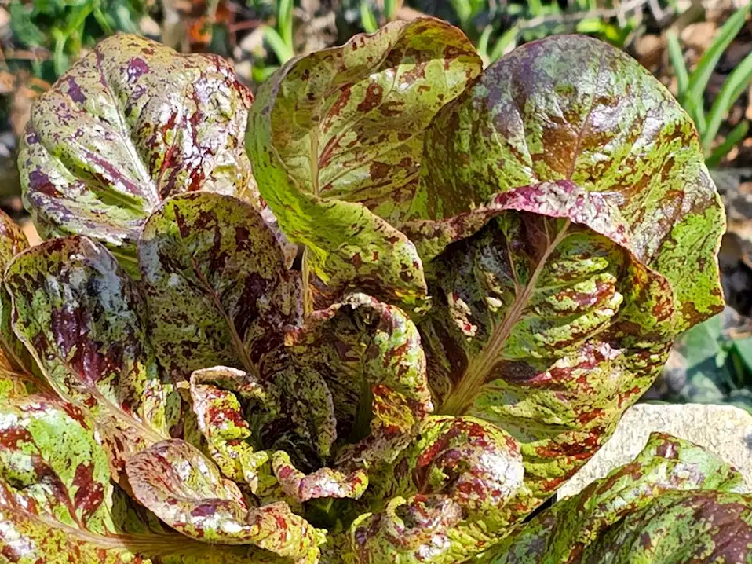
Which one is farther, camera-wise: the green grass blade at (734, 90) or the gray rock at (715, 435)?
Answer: the green grass blade
